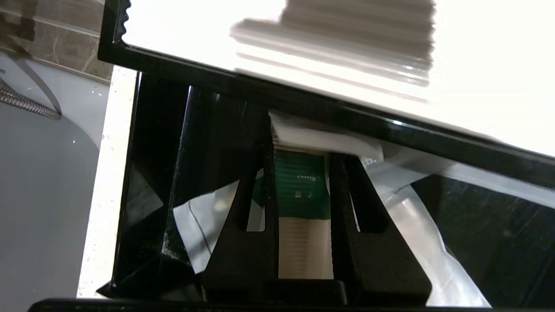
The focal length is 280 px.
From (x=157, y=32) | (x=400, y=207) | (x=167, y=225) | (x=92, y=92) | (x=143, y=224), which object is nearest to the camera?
(x=157, y=32)

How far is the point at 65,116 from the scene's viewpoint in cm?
51.0

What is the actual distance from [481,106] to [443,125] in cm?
1.1

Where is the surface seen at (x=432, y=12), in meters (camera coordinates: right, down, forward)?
(0.045, -0.042, 0.081)

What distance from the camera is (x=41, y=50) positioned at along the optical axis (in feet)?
1.73

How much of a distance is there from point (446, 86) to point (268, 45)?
5.6cm

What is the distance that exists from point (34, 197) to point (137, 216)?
25.38 inches

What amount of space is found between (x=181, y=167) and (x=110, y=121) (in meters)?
0.07

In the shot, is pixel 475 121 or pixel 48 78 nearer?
pixel 475 121

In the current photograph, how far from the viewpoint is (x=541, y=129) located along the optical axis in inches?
3.07

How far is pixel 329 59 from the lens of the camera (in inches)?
3.53

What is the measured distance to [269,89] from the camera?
0.313ft

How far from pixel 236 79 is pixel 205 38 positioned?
1.8 cm

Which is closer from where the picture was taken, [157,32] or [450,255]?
[157,32]

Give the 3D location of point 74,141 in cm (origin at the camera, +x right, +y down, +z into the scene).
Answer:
(-40.4, -3.4, 55.6)

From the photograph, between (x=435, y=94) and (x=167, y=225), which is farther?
(x=167, y=225)

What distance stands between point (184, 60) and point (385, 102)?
7.1cm

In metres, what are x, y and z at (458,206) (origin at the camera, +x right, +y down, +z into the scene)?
(0.083, 0.022, 0.128)

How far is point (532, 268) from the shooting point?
12.6cm

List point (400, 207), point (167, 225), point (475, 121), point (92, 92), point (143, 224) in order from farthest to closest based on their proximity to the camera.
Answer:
point (92, 92) > point (167, 225) > point (143, 224) > point (400, 207) > point (475, 121)

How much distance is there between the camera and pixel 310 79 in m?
0.09

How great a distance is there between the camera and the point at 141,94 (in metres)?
0.12

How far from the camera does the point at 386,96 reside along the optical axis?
0.284 feet
